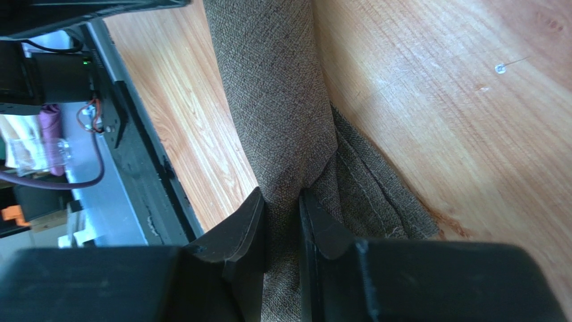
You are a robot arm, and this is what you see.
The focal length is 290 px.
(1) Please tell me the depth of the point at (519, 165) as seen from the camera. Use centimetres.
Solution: about 9.5 centimetres
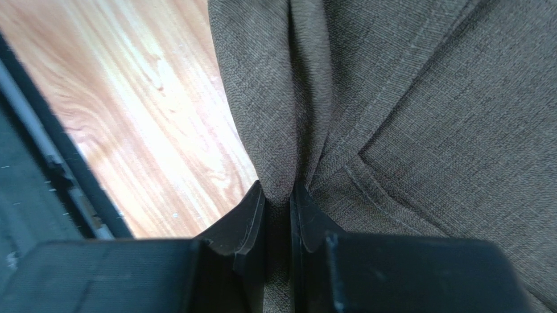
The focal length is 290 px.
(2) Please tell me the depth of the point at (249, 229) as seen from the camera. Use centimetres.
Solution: about 8.6 centimetres
